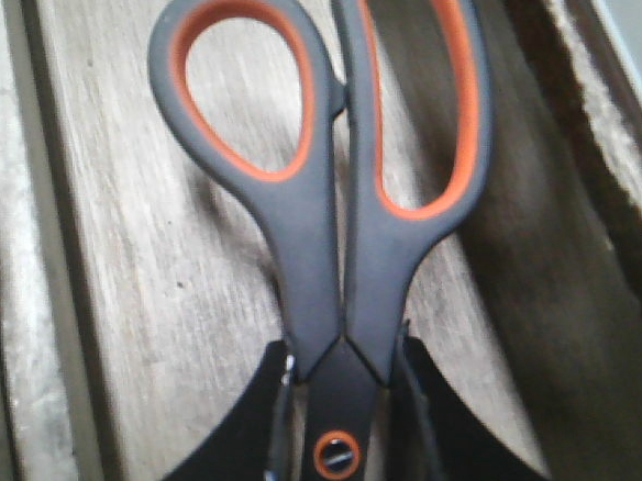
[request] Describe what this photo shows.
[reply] A pair of grey scissors with orange lining in the finger holes lies along the middle of the view, handles pointing away from the camera. Dark gripper fingers are at the bottom, on either side of the scissors near the pivot. Behind them is a worn, pale wood-like surface with darker strips along its sides.
[request] Compute the depth of the surface at x=31, y=368 in camera coordinates.
[reply] The distance from the camera to the surface at x=31, y=368 is 10.2 cm.
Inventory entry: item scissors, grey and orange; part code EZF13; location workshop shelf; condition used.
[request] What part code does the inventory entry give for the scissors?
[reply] EZF13
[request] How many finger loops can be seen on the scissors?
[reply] Two finger loops
[request] What is the depth value of the scissors at x=332, y=235?
[reply] The distance from the camera to the scissors at x=332, y=235 is 11.4 cm.
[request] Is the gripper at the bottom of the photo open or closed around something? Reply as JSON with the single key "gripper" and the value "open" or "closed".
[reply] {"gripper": "closed"}
